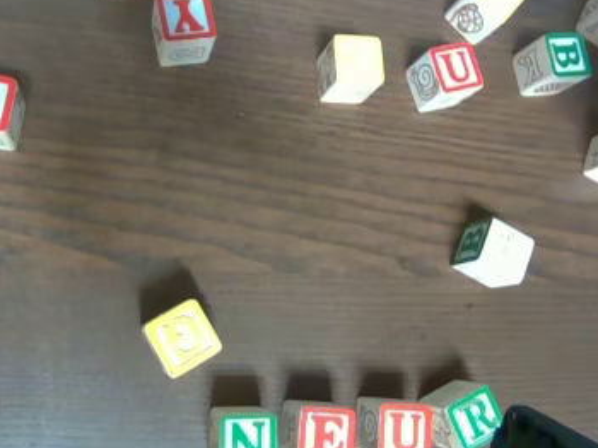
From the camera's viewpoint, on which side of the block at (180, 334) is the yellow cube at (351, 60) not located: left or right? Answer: left
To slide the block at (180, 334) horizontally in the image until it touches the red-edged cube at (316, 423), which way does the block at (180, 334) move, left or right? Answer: right
